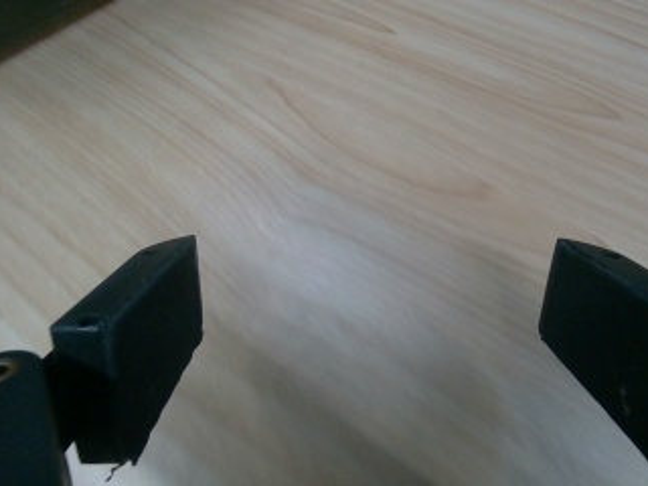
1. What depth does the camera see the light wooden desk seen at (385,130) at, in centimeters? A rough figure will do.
17 centimeters or so.
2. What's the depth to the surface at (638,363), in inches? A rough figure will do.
The camera is 3 inches from the surface at (638,363).
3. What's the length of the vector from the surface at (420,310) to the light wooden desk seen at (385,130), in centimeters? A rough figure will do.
About 7 centimeters, straight-line.
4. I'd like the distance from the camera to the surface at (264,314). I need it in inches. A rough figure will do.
Close to 5 inches.
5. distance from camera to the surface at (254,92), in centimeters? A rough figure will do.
Maybe 18 centimeters.
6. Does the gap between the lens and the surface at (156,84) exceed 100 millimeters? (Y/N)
Y
